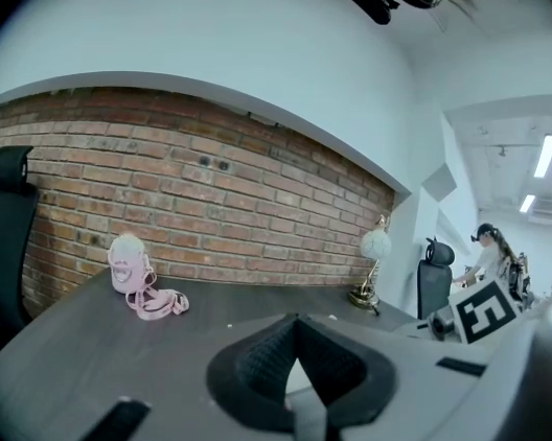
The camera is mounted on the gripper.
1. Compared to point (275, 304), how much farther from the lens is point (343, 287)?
around 10.6 inches
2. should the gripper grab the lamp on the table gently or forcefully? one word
gently
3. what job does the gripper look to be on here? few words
probably picking up or moving tabletop items
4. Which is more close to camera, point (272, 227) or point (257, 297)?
point (257, 297)
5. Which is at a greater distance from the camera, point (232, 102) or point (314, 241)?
point (314, 241)
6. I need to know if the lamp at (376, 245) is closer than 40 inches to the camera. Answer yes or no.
yes
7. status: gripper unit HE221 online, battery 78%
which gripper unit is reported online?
unit HE221
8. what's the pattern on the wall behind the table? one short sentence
It has rows of reddish-brown bricks with visible mortar lines.
